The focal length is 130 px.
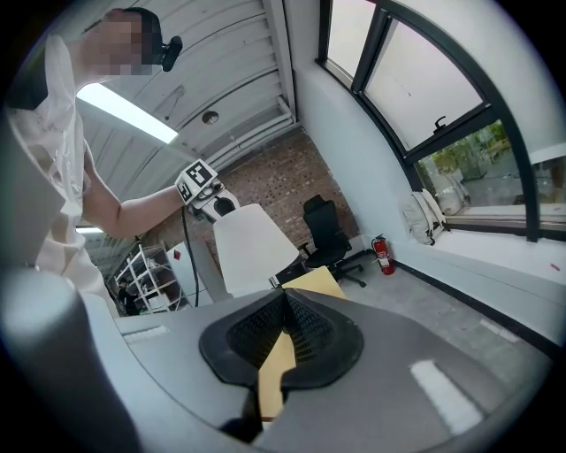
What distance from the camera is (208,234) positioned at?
2.373 metres

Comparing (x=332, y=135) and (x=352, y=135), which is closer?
(x=352, y=135)

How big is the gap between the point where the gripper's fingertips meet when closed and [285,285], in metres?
0.635

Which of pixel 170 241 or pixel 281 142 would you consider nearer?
pixel 281 142

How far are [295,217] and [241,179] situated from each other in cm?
117.7

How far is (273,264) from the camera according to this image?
267 mm

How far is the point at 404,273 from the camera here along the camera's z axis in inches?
42.59

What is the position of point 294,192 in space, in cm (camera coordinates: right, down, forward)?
(15.2, -49.5, 216.4)

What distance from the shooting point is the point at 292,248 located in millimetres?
319

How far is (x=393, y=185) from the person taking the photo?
0.945 metres

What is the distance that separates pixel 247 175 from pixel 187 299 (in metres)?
2.992

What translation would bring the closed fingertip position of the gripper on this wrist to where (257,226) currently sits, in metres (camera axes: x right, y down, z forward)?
(-0.056, -0.043, 0.193)

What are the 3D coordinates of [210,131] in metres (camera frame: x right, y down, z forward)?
(-1.202, -1.450, 1.722)

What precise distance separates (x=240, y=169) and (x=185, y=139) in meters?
1.047

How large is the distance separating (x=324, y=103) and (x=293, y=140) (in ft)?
3.500

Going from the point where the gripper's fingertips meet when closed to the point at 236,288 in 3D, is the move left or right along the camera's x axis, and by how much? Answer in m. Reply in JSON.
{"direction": "left", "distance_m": 0.099}

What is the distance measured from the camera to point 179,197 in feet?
0.951

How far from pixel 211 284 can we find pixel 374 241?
2450 millimetres

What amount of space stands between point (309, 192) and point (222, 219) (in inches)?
77.63

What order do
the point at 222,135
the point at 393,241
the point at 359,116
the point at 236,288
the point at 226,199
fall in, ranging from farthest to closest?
the point at 222,135 > the point at 393,241 > the point at 359,116 > the point at 226,199 > the point at 236,288

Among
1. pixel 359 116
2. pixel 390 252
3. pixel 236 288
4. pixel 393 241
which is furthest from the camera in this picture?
pixel 390 252

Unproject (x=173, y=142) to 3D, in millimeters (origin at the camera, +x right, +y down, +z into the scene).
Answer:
(-1609, -1146, 1421)

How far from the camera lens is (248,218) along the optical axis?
302 millimetres

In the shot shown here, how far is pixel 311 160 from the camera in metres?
2.114

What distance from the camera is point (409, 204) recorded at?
81.8 cm

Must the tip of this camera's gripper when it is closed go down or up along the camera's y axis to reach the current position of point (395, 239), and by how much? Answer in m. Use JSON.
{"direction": "down", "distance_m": 0.119}

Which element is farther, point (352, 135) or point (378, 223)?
point (378, 223)
